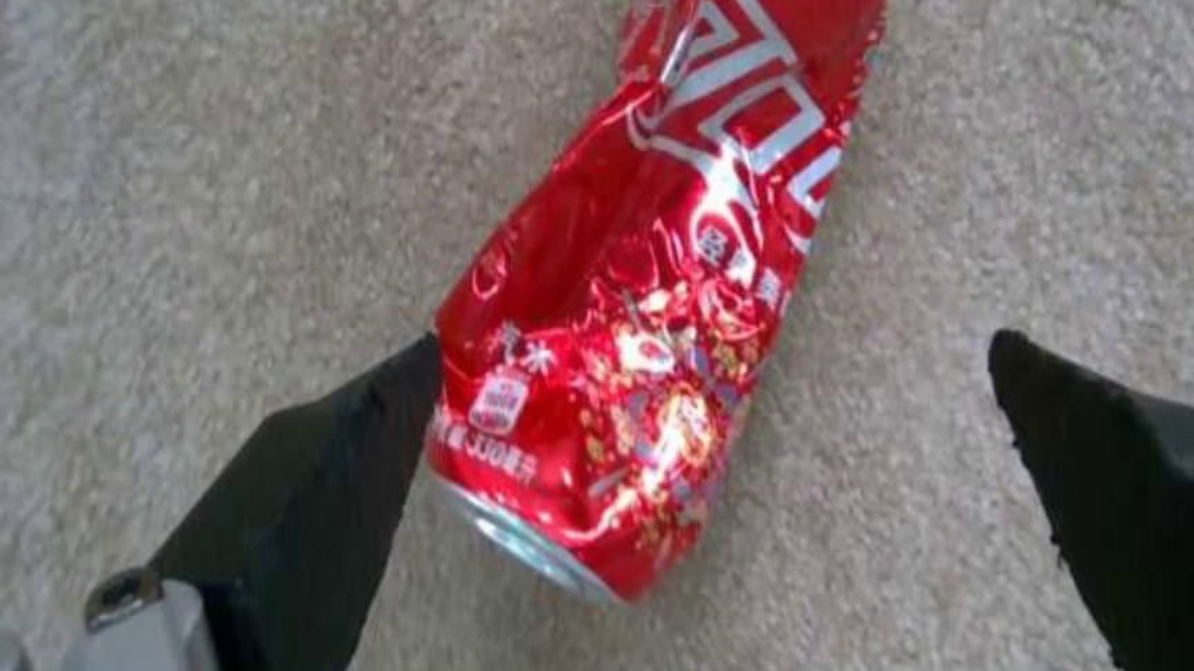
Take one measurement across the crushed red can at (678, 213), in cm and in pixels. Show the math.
Real size ≈ 6.7 cm
Edge pixels: (553, 165), (804, 263)
Size in pixels = √((804 - 553)² + (263 - 165)²) = 269 px
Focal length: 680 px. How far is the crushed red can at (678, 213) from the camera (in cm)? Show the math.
Depth = focal length · real size / size in pixels = 680 · 6.7 / 269 = 16.9 cm
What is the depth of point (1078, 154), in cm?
20.4
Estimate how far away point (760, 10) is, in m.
0.15
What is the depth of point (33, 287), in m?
0.17
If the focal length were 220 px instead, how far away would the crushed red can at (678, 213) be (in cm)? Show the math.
Depth = focal length · real size / size in pixels = 220 · 6.7 / 269 = 5.5 cm
